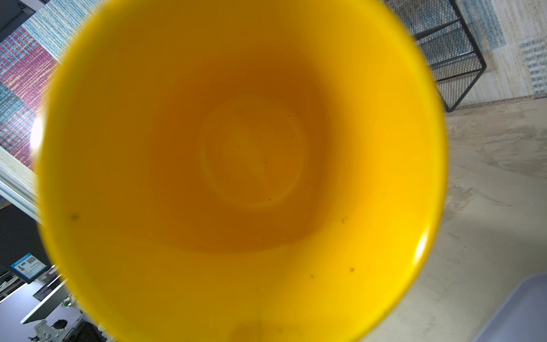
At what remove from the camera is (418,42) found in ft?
1.563

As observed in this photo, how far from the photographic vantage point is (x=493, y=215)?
0.955ft

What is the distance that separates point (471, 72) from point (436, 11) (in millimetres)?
147

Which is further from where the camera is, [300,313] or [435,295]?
[435,295]

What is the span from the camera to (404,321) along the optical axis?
27.7cm

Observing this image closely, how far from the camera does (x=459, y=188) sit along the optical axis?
35.3 centimetres

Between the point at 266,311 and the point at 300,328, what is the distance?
0.013m

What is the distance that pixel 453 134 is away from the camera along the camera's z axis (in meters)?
0.448

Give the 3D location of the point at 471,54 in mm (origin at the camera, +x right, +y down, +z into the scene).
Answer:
(421, -223, 402)

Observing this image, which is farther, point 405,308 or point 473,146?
point 473,146

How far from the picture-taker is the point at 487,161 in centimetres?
35.1

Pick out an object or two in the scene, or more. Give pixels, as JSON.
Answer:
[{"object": "black wire shelf", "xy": [443, 44]}]

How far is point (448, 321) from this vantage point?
247 mm

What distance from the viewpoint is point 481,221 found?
0.968 feet

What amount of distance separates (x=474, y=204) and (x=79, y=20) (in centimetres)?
102.5

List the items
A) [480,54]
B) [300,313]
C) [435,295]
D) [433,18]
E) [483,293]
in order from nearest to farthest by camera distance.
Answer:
1. [300,313]
2. [483,293]
3. [435,295]
4. [480,54]
5. [433,18]

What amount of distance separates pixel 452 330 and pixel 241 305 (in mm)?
326

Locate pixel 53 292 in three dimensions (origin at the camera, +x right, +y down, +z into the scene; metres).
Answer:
(-0.797, 0.427, 0.707)
